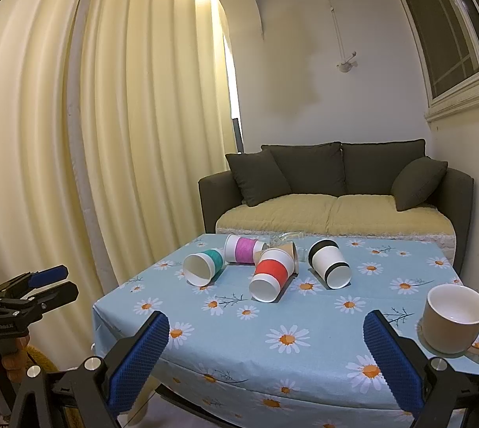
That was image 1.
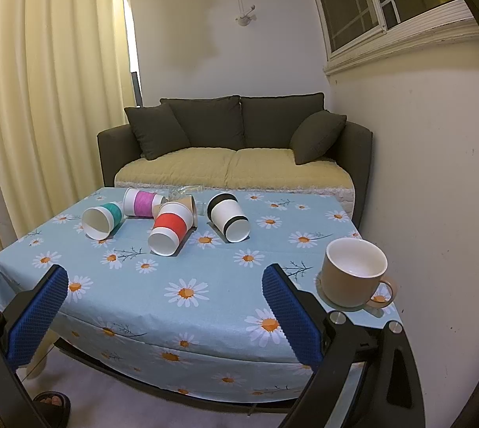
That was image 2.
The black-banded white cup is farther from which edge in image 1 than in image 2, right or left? Left.
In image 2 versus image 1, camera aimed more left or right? Right.
